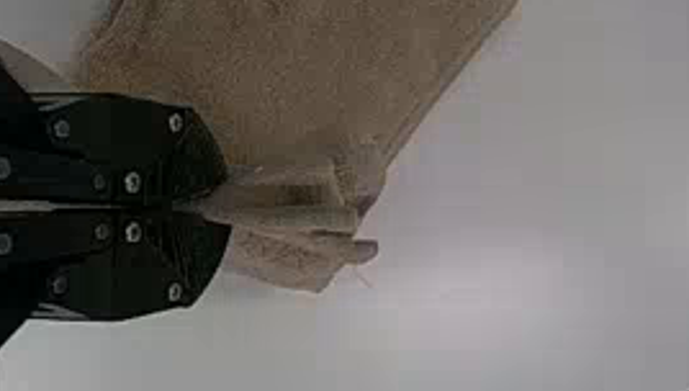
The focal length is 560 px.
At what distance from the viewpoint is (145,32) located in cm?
28.3

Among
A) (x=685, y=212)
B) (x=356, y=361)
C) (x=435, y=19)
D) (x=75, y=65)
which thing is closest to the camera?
(x=75, y=65)

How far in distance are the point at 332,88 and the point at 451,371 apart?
0.849 ft

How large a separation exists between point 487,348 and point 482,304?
0.153 feet

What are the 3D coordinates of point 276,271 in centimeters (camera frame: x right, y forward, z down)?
(-4.0, 34.3, 4.6)

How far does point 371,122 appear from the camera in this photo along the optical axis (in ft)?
1.11

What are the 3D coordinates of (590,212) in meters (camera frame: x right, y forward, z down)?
(0.201, 0.435, 0.014)

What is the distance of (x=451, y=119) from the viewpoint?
1.194 ft

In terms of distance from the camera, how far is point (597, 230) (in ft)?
1.46

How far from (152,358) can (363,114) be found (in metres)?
0.20

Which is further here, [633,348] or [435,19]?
[633,348]

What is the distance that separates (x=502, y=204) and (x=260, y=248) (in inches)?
7.18

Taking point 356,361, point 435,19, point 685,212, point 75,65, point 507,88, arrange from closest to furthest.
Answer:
point 75,65, point 435,19, point 507,88, point 356,361, point 685,212

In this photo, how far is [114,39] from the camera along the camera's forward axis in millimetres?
281

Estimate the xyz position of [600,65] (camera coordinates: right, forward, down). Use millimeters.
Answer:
(186, 385, -94)

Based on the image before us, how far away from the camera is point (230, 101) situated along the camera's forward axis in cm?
30.8

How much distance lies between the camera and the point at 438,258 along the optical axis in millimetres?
402

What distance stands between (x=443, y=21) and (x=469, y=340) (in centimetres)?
25.3

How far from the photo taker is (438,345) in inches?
17.07

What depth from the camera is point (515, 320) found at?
0.45m

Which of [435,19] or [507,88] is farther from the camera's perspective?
[507,88]

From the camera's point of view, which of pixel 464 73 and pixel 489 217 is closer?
pixel 464 73

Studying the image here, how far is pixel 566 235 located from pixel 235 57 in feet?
0.96
